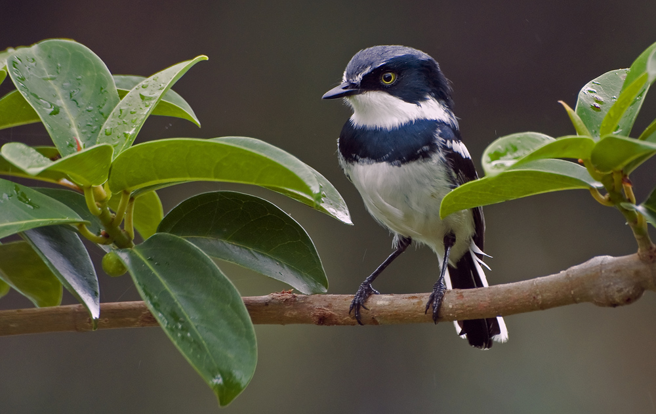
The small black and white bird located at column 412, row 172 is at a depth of 26.0 centimetres.
